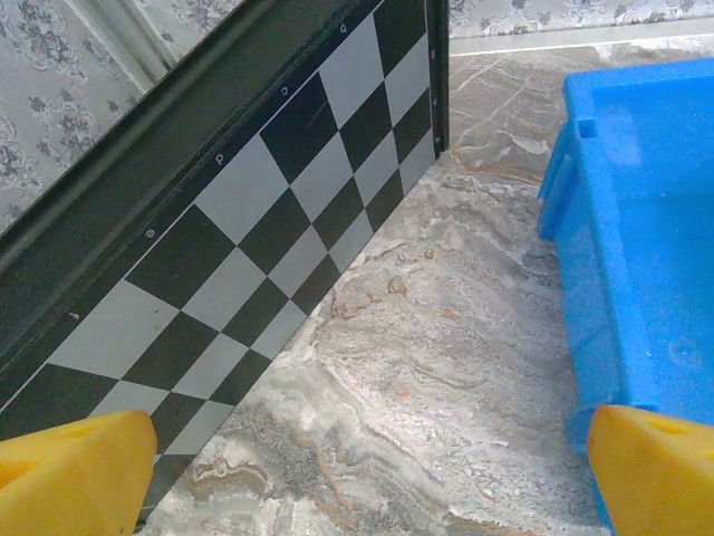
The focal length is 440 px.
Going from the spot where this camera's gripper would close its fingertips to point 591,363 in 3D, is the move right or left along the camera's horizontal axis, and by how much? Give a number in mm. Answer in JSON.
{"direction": "right", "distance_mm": 121}

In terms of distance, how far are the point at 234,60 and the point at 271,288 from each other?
125 mm

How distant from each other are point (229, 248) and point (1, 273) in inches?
3.38

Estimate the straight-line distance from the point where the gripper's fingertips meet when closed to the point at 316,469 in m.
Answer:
0.211

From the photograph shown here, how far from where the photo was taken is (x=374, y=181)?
0.291m

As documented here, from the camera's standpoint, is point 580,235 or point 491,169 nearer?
point 580,235

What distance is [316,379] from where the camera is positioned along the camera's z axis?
0.992 ft

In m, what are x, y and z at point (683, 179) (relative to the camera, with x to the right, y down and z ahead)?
(0.210, -0.059, 0.283)

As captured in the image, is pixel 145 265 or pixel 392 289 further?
pixel 392 289

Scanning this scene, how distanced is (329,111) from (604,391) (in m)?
0.190

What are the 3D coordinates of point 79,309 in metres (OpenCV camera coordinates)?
(-0.103, 0.015, 0.158)

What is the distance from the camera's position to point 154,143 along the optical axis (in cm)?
17.1

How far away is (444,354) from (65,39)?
415mm

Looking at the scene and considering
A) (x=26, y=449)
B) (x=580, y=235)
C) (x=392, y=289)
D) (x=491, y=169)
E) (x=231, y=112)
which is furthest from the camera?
(x=491, y=169)

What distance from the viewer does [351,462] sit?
0.911 ft

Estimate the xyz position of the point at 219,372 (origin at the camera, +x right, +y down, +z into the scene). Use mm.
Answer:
(-86, 62, 261)

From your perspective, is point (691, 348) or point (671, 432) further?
point (691, 348)

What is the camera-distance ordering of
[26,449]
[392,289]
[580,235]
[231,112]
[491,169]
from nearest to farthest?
[26,449]
[231,112]
[580,235]
[392,289]
[491,169]

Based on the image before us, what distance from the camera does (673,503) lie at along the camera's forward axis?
68 millimetres

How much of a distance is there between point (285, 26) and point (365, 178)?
0.362 feet

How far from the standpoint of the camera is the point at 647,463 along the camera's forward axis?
7.4 centimetres

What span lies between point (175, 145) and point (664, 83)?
0.765ft

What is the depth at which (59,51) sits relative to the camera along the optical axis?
0.372 meters

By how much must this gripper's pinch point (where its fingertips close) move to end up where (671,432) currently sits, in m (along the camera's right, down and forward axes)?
(0.053, -0.006, -0.017)

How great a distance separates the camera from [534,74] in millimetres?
369

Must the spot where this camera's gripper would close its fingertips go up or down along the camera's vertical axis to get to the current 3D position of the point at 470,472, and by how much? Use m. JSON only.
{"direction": "down", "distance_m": 0.089}

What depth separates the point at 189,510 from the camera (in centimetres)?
28.4
